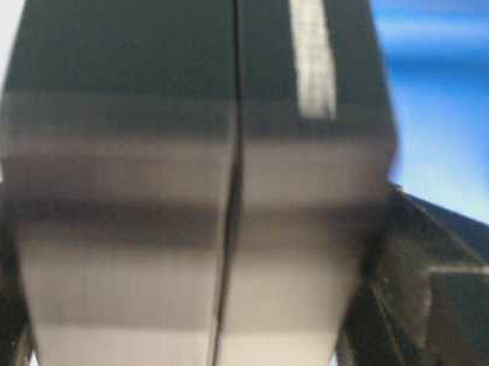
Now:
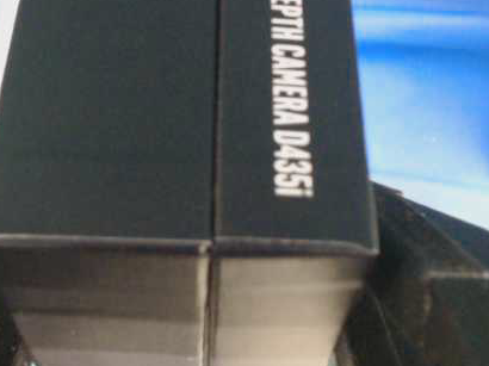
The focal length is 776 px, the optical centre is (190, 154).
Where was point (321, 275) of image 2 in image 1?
moved
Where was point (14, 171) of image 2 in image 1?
moved
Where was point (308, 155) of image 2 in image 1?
moved
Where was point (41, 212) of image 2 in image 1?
moved
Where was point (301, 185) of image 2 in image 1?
moved
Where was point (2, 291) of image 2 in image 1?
on the gripper
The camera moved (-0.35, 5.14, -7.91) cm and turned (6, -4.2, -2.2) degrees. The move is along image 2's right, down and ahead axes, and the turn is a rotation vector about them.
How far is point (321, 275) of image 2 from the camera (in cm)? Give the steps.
Same point in image 1: it moved, so can't triangulate
Depth by eye ≈ 10.3 cm
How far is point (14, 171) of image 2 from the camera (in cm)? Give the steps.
Same point in image 1: it moved, so can't triangulate
Depth by eye ≈ 10.0 cm
